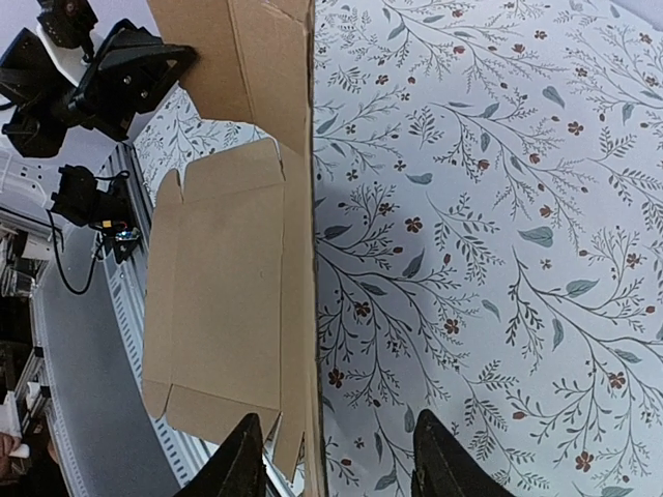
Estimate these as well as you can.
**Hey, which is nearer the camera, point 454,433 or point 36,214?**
Point 454,433

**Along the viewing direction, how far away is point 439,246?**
323mm

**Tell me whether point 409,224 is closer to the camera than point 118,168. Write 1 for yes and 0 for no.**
1

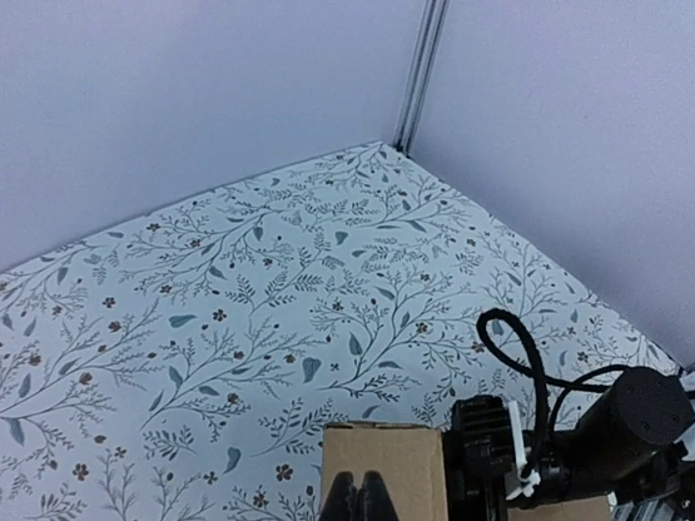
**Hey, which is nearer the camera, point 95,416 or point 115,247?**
Point 95,416

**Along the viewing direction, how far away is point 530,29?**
602mm

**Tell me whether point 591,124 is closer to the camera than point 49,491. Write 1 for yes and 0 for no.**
0

